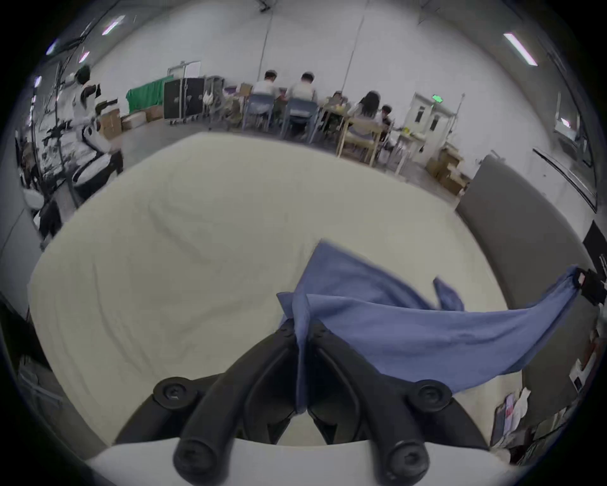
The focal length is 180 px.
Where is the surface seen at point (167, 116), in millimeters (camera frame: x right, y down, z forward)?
(-3493, -3274, 2944)

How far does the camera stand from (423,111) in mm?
3629

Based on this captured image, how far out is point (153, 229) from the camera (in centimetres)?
37.0

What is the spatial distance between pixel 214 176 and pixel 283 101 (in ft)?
9.25

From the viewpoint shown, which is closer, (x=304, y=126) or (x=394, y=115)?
(x=304, y=126)

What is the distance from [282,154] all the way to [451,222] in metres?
1.03

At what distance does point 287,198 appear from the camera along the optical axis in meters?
0.58

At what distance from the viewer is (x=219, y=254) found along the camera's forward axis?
37.2 centimetres

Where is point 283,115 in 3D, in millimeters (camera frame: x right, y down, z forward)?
(-343, -2230, 2585)

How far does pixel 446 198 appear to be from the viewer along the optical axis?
3.13m

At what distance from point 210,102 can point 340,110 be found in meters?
2.40

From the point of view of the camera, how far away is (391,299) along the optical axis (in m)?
0.37

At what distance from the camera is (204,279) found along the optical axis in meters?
0.32

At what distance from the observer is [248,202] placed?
1.717 ft

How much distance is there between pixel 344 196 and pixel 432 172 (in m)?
5.52

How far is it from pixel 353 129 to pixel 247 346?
113.72 inches

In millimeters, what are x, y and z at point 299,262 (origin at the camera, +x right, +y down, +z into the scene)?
(-9, 42, 407)

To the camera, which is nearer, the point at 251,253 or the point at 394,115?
the point at 251,253

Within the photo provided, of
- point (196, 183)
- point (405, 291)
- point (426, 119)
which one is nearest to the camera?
point (405, 291)

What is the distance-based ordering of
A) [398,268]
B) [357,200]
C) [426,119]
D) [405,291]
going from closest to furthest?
[405,291] < [398,268] < [357,200] < [426,119]

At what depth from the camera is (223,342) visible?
255mm

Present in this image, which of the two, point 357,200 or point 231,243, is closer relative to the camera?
point 231,243

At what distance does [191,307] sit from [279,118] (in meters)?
3.38
